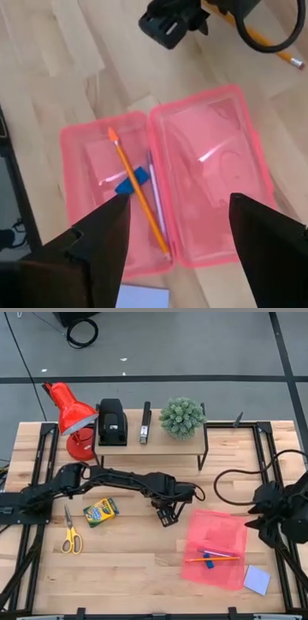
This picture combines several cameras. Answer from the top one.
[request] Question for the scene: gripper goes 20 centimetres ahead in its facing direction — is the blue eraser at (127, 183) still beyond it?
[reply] Yes.
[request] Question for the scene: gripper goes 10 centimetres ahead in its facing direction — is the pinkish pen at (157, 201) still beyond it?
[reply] Yes.
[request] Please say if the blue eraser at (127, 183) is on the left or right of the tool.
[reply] Left.
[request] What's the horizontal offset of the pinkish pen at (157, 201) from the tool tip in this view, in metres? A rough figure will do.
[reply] Left 0.01 metres.
